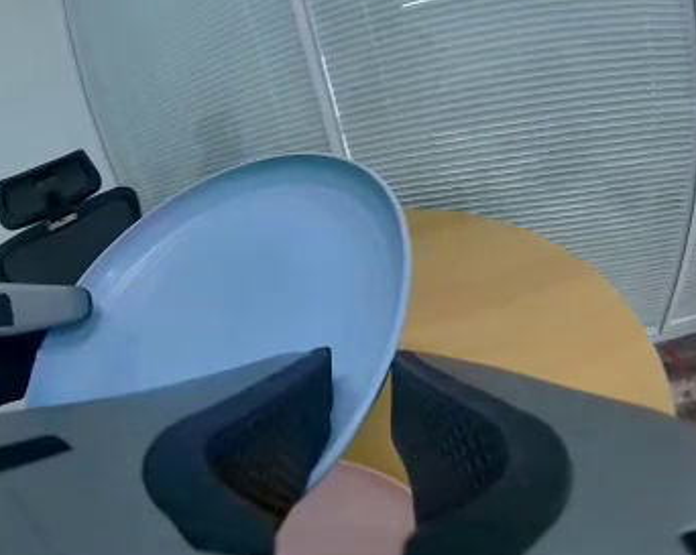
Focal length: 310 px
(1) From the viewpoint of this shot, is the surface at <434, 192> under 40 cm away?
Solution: No
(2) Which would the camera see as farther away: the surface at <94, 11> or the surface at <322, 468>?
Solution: The surface at <94, 11>
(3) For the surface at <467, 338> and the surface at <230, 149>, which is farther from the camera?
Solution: The surface at <230, 149>
